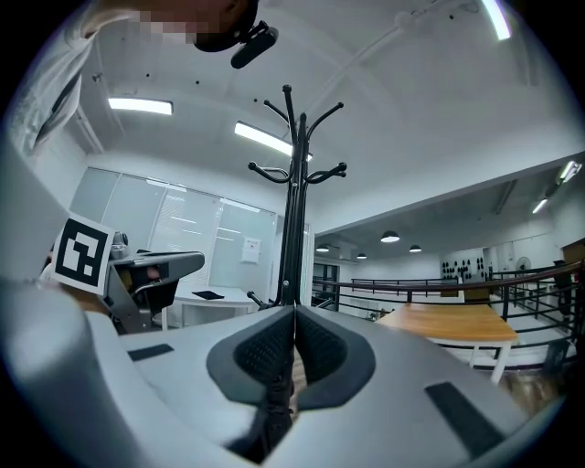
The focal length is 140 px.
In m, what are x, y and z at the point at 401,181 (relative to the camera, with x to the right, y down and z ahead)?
(1.803, -0.901, 1.882)

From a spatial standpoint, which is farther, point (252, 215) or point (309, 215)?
point (309, 215)

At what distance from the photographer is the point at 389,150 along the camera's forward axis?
2015 mm

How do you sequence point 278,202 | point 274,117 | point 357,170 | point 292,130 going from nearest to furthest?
point 292,130
point 274,117
point 357,170
point 278,202

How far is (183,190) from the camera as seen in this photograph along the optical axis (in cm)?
216.3

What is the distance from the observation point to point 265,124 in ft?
6.96

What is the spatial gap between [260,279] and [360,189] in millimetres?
2741

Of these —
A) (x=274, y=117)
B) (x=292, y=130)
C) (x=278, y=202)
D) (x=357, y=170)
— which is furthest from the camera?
(x=278, y=202)

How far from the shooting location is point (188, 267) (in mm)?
166

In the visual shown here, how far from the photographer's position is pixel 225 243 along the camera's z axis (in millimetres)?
2473

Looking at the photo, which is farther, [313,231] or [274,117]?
[313,231]

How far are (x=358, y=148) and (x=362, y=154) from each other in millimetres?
148

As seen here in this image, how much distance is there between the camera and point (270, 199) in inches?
122.55

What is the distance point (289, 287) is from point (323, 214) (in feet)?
10.88

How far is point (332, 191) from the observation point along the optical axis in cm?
327.7

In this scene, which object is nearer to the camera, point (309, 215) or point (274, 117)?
point (274, 117)

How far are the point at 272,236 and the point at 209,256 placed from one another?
1351 mm

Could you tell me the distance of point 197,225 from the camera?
226.0 cm

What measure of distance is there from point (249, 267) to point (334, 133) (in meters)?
3.00

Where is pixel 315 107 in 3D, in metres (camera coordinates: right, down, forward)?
(0.367, -2.144, 1.812)

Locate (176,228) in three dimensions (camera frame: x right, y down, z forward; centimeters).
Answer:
(-209.6, -11.3, 204.3)

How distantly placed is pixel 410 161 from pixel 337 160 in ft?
4.54

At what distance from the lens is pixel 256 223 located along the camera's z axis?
286.2 cm
